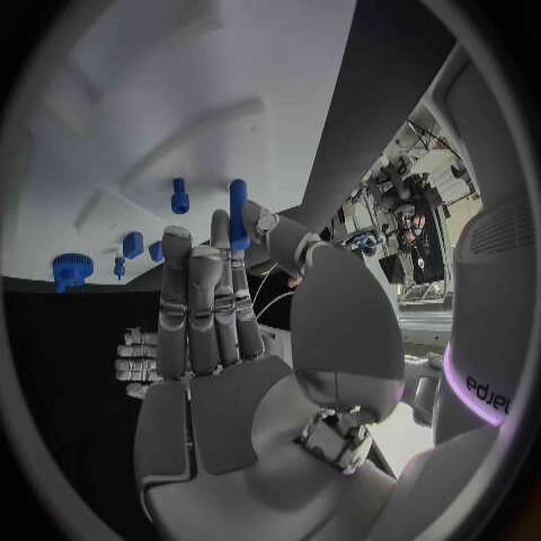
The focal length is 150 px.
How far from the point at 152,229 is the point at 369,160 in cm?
27.6

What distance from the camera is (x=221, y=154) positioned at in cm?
9.5

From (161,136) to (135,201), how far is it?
0.181ft

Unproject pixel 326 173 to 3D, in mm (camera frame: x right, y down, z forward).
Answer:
(75, -98, 171)

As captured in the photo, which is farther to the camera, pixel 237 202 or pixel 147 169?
pixel 237 202

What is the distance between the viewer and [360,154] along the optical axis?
0.479ft

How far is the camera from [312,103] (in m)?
0.078

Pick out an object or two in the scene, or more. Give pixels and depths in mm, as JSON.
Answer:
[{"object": "blue peg", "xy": [238, 215], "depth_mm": 116}]

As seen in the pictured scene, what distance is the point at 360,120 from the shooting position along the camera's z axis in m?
0.097

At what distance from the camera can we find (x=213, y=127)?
0.073 meters

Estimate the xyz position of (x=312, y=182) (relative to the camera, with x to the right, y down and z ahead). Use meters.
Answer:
(0.060, -0.092, 0.184)

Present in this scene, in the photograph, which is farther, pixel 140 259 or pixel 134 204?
pixel 140 259

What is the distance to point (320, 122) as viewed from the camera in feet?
0.311

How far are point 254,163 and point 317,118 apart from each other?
6.0 centimetres

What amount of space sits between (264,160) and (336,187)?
5.98 inches

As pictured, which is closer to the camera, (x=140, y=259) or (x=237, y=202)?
(x=237, y=202)

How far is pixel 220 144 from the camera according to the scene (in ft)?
0.283

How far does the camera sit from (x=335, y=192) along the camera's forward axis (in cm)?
22.9
